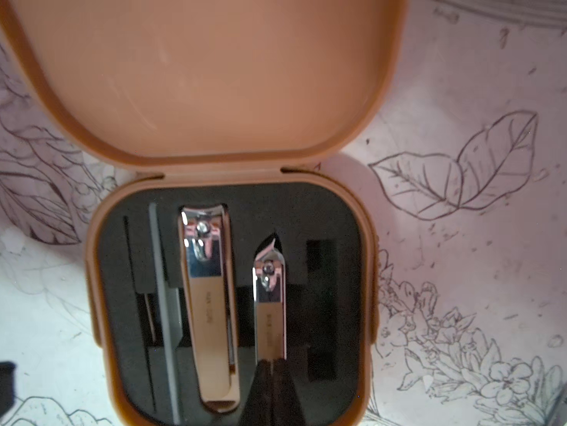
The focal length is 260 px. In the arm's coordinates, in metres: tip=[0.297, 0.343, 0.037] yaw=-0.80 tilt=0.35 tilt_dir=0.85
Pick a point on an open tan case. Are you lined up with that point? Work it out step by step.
Open tan case: at (91, 280)
Where the gripper would land: (274, 337)
Offset right in the picture ≈ -0.069 m
Offset up in the picture ≈ 0.031 m
Picture right, in the arm's axes = (cos(yaw), sin(yaw)) = (cos(-0.80), sin(-0.80)) = (0.697, -0.717)
Picture up, in the arm's axes = (-sin(yaw), cos(yaw)) = (0.717, 0.697)
Move = offset right · picture right + offset up · picture up = -0.069 · (0.697, -0.717) + 0.031 · (0.717, 0.697) = (-0.026, 0.071) m
Goal = tip + move = (0.297, 0.343) + (-0.026, 0.071) = (0.271, 0.414) m
Distance to move = √((-0.026)² + 0.071²) = 0.076 m
Lined up (within 0.02 m)? 0.076 ≥ 0.02, so no
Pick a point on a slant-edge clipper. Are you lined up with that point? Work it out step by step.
Slant-edge clipper: at (269, 297)
Where the gripper would land: (274, 337)
Offset right in the picture ≈ -0.002 m
Offset up in the picture ≈ 0.025 m
Picture right, in the arm's axes = (cos(yaw), sin(yaw)) = (cos(-0.80), sin(-0.80)) = (0.697, -0.717)
Picture up, in the arm's axes = (-sin(yaw), cos(yaw)) = (0.717, 0.697)
Move = offset right · picture right + offset up · picture up = -0.002 · (0.697, -0.717) + 0.025 · (0.717, 0.697) = (0.017, 0.019) m
Goal = tip + move = (0.297, 0.343) + (0.017, 0.019) = (0.314, 0.362) m
Distance to move = √(0.017² + 0.019²) = 0.025 m
Lined up (within 0.02 m)? 0.025 ≥ 0.02, so no
